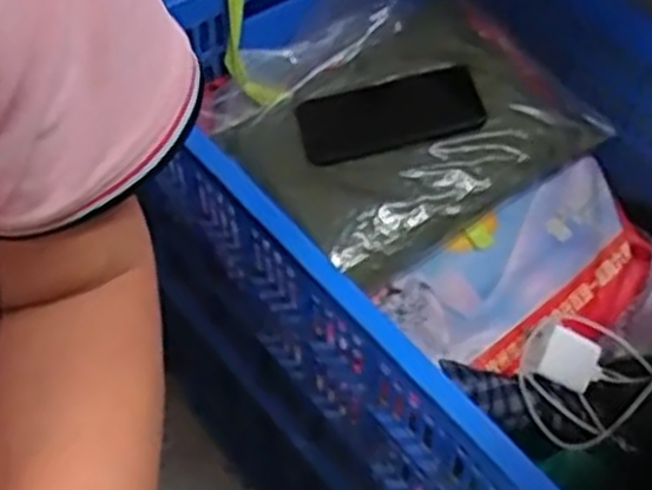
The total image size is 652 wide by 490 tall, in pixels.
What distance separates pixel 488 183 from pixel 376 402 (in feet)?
0.794

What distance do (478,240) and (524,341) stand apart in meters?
0.105

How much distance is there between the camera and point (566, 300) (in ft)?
2.776

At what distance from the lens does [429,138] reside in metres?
0.860

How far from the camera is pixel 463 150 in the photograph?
0.852 metres

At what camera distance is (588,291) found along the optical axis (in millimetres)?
853

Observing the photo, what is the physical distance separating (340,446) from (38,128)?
1.967 ft

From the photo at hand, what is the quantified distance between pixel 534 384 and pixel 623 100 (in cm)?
29.1

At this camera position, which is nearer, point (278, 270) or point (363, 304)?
point (363, 304)

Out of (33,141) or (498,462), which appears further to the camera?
(498,462)

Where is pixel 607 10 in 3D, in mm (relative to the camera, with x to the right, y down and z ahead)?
(261, -217, 852)

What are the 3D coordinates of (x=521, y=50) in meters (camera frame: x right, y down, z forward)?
(0.197, -0.195, 0.927)

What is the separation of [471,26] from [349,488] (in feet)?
1.517

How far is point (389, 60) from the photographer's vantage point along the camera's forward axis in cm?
91.4

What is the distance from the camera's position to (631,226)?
2.947 feet

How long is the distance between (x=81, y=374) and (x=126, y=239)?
0.212ft

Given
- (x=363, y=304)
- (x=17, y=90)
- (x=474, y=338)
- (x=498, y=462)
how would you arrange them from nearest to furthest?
(x=17, y=90), (x=498, y=462), (x=363, y=304), (x=474, y=338)

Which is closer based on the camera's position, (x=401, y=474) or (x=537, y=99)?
(x=401, y=474)

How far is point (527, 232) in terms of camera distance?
86.4 cm

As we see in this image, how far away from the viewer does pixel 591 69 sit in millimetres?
895

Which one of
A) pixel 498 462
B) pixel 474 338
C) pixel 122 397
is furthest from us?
pixel 474 338

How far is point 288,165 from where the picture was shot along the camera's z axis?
34.45 inches

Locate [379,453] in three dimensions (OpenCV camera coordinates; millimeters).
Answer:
(44, 173, 780)
